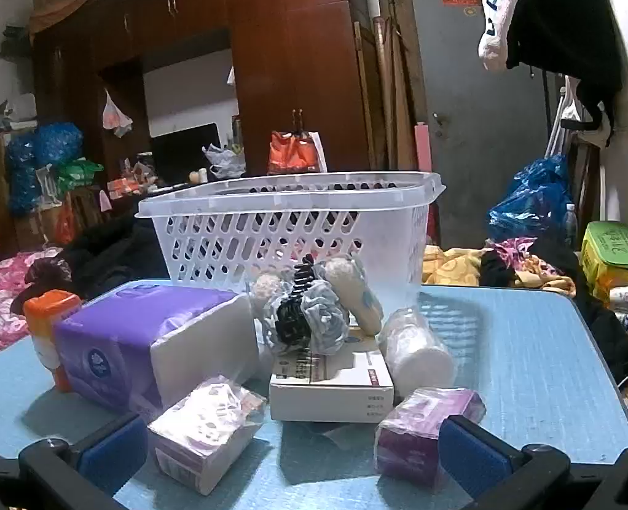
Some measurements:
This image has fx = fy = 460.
[request] What's the depth of the white box near (332, 384) in this frame? Reply in plain English.
[reply] The depth is 9.6 inches.
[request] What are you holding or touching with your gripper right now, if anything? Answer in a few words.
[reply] Nothing, the gripper is empty.
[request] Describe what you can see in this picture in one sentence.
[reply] Several packaged items, including a purple-wrapped pack, small boxes and an orange and white bottle, sit in front of a white plastic basket on a light blue table in a cluttered room, with two gripper fingers in the foreground.
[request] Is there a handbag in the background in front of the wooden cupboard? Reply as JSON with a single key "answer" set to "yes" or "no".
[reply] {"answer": "yes"}
[request] Am I right that the point at (18, 91) is closer to the camera than the point at (327, 442), or not?
[reply] Nope
[request] Estimate the camera's range to the white lattice basket near (295, 231). Reply in plain English.
[reply] The depth is 15.1 inches.
